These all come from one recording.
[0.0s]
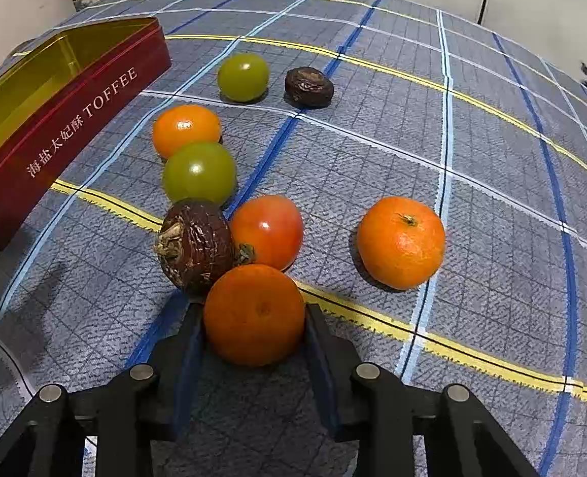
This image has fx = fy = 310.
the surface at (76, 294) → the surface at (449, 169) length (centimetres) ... 22.9
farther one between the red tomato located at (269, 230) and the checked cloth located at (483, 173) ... checked cloth
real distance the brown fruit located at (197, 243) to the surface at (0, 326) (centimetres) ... 13.5
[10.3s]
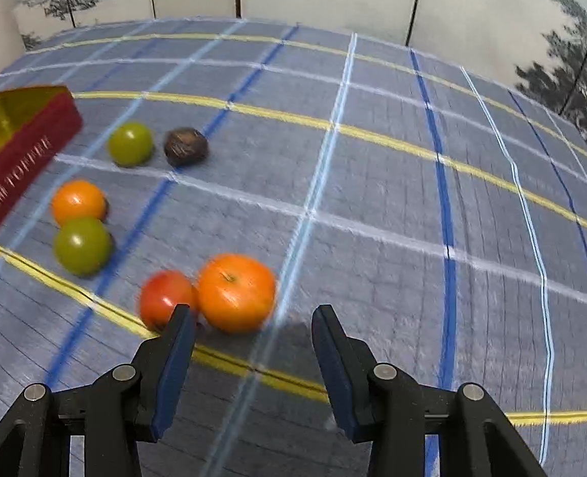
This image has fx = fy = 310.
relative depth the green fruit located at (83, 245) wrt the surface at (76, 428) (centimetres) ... 9.1
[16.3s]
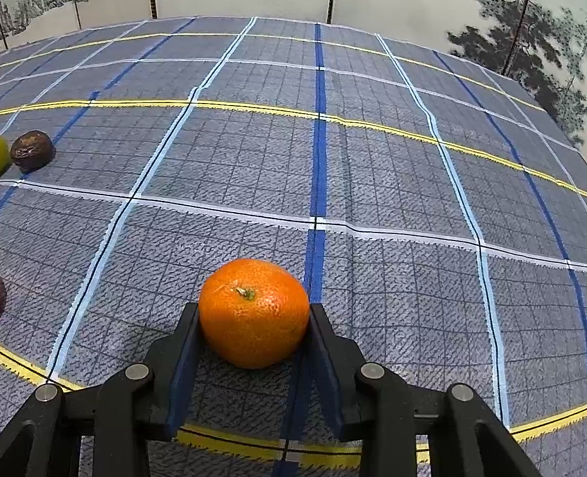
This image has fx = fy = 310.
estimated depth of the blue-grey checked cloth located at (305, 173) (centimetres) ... 18.6
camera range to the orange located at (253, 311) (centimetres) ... 9.8
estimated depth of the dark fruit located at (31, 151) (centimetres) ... 15.4
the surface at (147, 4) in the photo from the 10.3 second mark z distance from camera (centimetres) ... 87.6
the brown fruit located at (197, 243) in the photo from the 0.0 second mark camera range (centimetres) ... 11.2
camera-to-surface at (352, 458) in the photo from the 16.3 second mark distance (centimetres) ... 9.5
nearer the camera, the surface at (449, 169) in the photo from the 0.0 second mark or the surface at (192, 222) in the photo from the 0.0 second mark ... surface at (192, 222) in the photo from the 0.0 second mark
